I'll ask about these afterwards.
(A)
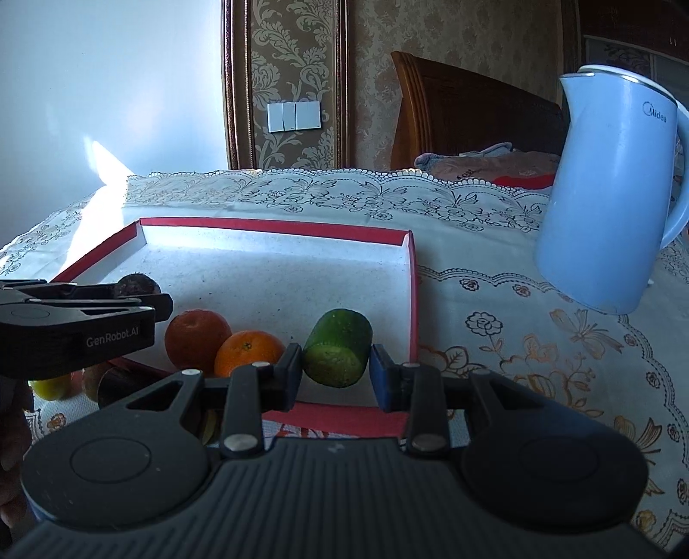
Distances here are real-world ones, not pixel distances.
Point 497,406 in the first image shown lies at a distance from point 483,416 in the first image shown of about 0.4cm.
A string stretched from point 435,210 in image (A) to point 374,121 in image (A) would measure 81.4cm.
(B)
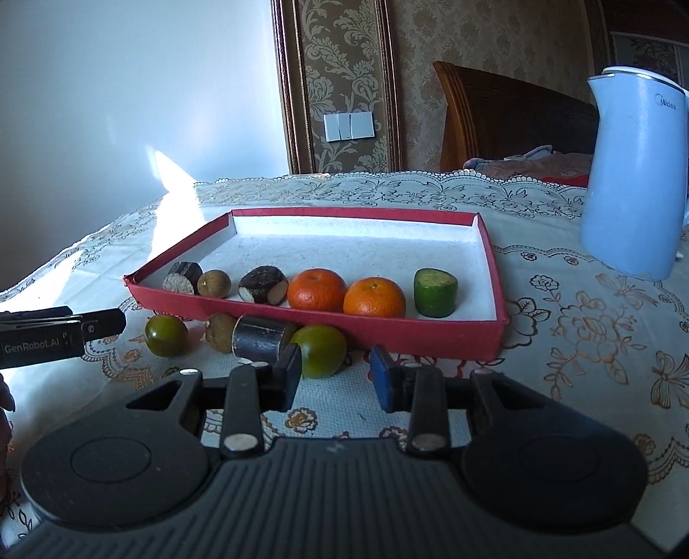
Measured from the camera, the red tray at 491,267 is 23.0cm away.
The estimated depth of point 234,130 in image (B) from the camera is 87.3cm.
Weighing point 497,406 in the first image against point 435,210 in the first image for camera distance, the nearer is point 497,406 in the first image.
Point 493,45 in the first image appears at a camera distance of 122.7cm.
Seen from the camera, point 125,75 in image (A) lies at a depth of 61.9cm.
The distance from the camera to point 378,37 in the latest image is 85.9cm.
